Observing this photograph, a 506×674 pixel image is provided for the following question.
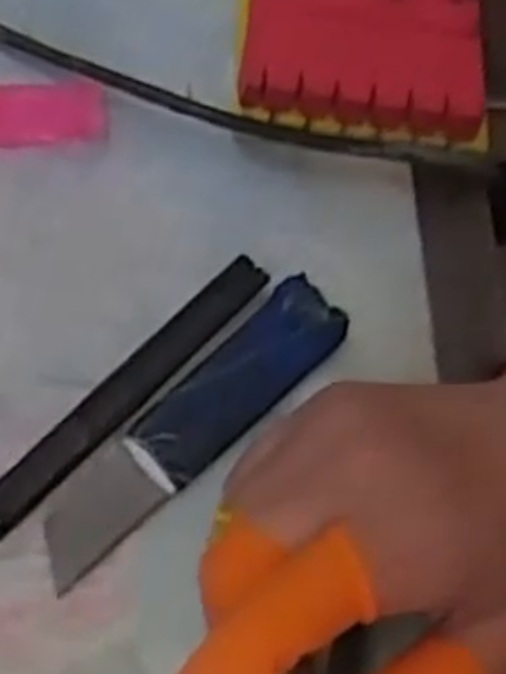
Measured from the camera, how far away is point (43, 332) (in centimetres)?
34.2

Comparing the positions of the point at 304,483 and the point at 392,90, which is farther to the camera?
the point at 392,90

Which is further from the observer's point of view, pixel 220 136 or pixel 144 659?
pixel 220 136

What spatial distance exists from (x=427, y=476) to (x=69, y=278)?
0.411 ft

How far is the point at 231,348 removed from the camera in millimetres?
340

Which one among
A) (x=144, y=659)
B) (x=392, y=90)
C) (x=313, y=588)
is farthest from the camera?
(x=392, y=90)

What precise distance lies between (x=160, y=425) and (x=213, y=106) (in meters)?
0.108

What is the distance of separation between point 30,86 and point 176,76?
47 millimetres

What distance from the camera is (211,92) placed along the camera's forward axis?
1.257ft

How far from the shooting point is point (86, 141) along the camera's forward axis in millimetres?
372

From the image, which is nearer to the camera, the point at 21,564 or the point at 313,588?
the point at 313,588

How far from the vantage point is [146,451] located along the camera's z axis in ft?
1.061

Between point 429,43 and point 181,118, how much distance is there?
0.266ft

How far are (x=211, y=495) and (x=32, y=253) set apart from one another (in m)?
0.089

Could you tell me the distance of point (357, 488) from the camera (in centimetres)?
28.2

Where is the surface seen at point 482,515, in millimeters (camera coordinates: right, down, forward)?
(50, 39, 278)

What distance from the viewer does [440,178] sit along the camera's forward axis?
37.8 centimetres

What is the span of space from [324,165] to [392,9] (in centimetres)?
5.7

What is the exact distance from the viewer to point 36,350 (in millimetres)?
339

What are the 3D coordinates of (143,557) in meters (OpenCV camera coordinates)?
(-0.028, 0.056, 0.316)

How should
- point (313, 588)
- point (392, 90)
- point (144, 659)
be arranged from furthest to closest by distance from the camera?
point (392, 90), point (144, 659), point (313, 588)

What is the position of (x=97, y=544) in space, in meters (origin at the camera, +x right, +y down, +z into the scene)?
(-0.040, 0.053, 0.316)

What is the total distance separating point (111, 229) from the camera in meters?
0.361
